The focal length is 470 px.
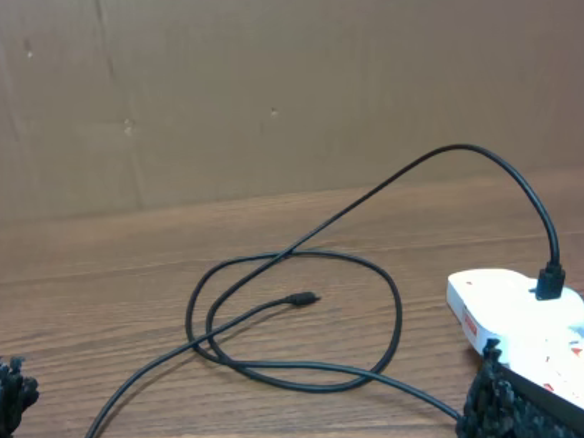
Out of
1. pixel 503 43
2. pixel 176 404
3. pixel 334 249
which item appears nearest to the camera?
pixel 176 404

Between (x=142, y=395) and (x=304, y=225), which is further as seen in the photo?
(x=304, y=225)

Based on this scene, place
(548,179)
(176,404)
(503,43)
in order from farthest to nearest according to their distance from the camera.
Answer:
(548,179)
(503,43)
(176,404)

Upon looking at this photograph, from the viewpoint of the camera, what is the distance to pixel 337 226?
53.9 centimetres

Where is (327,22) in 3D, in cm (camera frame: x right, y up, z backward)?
(4.0, 23.1, -54.7)

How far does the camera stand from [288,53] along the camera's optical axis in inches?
22.01

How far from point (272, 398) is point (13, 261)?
386mm

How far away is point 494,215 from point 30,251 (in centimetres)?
54.6

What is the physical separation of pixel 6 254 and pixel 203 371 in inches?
13.89

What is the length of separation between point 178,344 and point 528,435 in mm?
333

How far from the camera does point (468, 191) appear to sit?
0.60 m

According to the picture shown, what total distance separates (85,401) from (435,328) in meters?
0.27

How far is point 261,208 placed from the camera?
59.8 cm

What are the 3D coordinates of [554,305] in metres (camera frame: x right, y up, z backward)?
(0.161, -0.053, -0.303)

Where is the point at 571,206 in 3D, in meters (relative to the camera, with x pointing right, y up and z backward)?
(0.305, 0.014, -0.539)

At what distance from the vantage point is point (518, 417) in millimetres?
83

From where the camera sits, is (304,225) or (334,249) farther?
(304,225)

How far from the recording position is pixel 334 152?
24.17 inches

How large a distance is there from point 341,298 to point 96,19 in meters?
0.43

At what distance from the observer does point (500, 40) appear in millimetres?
570

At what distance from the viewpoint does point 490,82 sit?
1.938ft

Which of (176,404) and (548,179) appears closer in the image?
(176,404)

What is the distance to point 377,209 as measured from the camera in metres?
0.57
